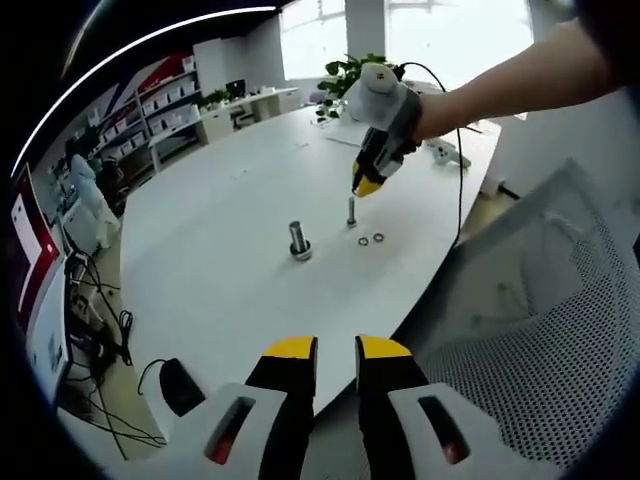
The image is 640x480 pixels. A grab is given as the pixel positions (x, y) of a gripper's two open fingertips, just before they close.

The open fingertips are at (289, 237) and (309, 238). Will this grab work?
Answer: Yes

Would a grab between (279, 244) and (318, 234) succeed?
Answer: Yes

